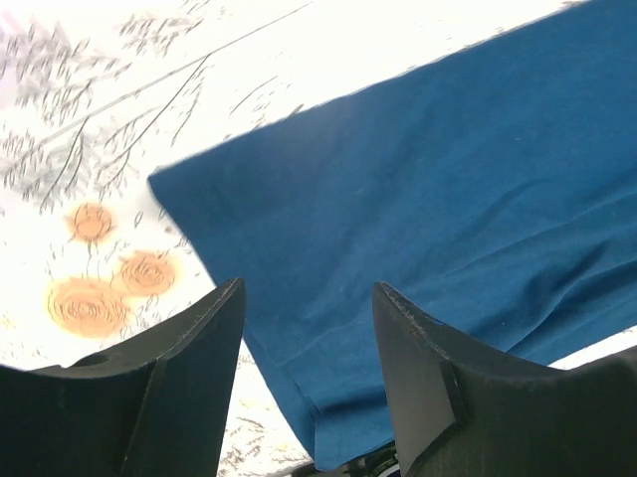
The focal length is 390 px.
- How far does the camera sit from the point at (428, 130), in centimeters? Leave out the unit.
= 18.6
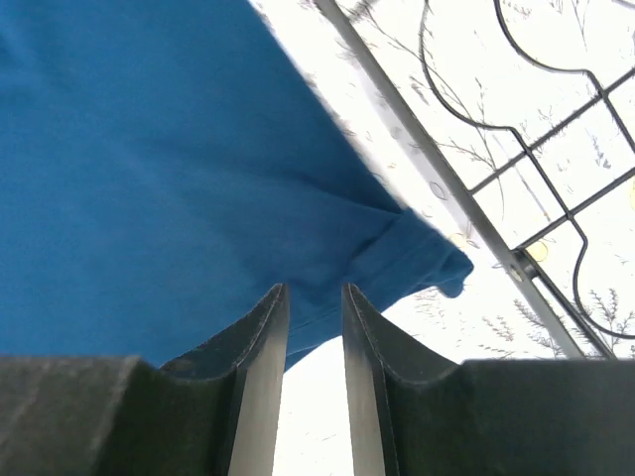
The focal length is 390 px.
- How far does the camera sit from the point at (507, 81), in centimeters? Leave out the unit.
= 18.1
